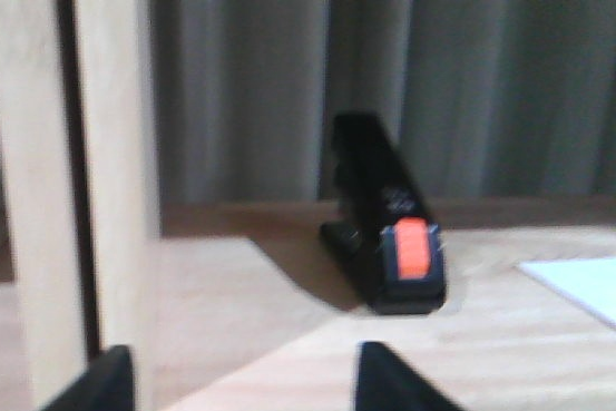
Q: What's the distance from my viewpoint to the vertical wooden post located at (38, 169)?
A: The vertical wooden post located at (38, 169) sits about 173 mm away.
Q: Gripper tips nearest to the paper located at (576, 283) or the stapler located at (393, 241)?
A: The stapler is nearer.
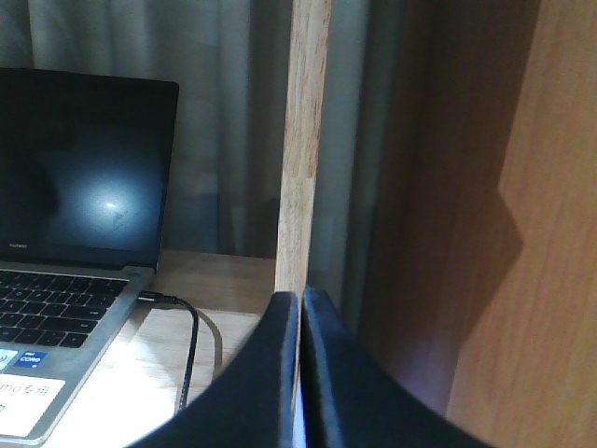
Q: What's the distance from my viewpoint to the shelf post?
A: The shelf post sits about 232 mm away.
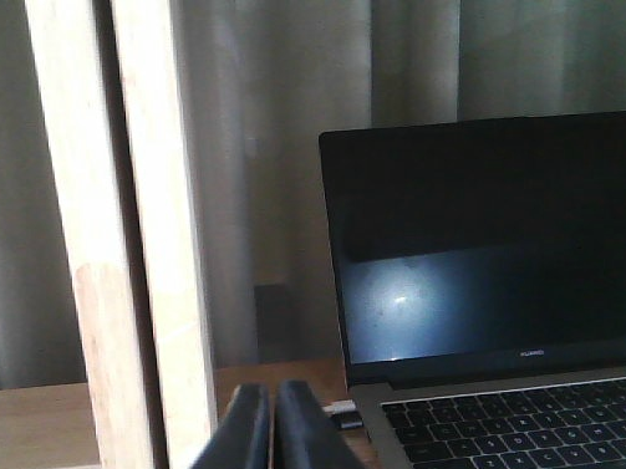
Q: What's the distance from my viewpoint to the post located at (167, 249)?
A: The post located at (167, 249) sits about 217 mm away.
